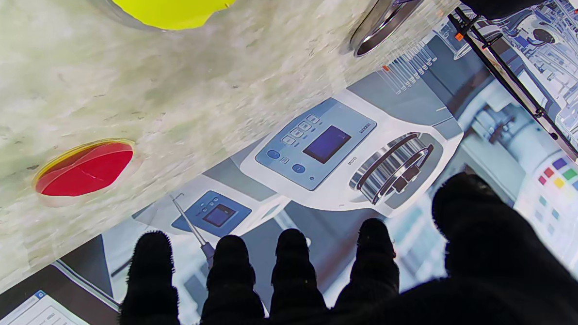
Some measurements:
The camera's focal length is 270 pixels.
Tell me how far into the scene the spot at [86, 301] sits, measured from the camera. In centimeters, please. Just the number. 46.2
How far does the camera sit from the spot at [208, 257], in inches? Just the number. 20.8
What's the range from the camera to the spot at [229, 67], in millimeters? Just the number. 256
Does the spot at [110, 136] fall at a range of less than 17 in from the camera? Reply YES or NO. YES.
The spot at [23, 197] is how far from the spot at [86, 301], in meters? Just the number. 0.353
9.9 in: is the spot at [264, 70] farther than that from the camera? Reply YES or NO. YES.
